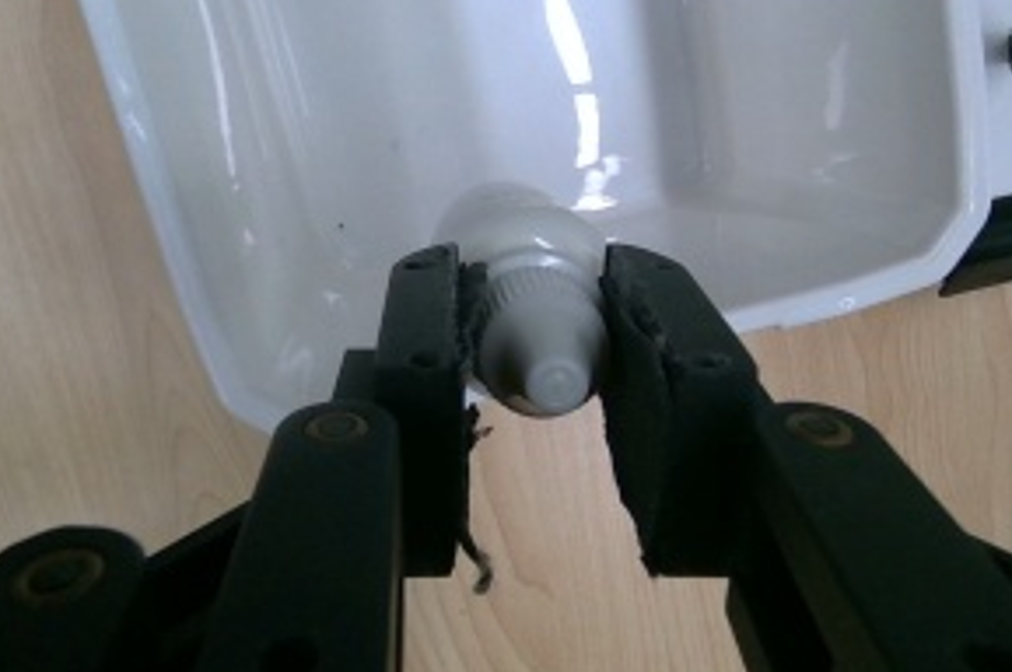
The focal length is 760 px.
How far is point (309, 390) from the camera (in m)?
0.183
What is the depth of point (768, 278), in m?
0.190
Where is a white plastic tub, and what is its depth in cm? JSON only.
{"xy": [782, 22], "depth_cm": 23.5}
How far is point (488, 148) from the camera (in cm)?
28.5
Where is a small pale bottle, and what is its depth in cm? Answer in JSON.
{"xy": [537, 358], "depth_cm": 9.1}
